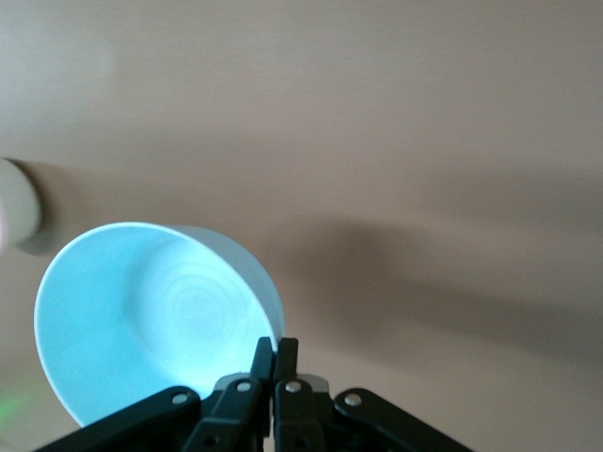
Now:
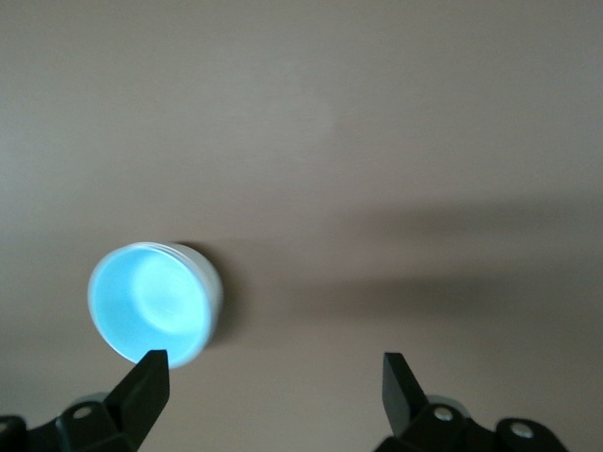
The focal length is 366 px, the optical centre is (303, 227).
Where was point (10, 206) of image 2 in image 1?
out of view
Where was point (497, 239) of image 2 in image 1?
[247, 215]
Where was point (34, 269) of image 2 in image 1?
out of view
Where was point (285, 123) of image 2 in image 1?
[74, 56]
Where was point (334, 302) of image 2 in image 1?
hidden
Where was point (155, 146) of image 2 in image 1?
out of view
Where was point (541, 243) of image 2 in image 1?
[286, 229]
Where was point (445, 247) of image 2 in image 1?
[203, 212]
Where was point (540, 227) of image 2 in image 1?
[286, 212]
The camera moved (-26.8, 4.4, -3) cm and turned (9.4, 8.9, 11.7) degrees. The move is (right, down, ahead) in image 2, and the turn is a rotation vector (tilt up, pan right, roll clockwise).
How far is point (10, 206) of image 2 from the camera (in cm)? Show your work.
Match in image 1: out of view, so can't triangulate
Depth by eye ≈ 41.1 cm
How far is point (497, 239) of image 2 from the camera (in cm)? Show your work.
Match in image 1: (247, 215)
Lens distortion: small
With the camera's turn undone = (247, 215) rotated by (-9.4, -8.9, -11.7) degrees = (191, 294)
Disparity in x = 191 - 497 = -306 px
Pixels from centre = 191 - 303 = -112 px
Depth = (focal length × move right - pixels from centre × move ahead) / disparity = (366 × (-26.8) - (-112) × (-3)) / (-306) = (-9808.8 - 336) / (-306) = -10144.8 / (-306) = 33.2 cm
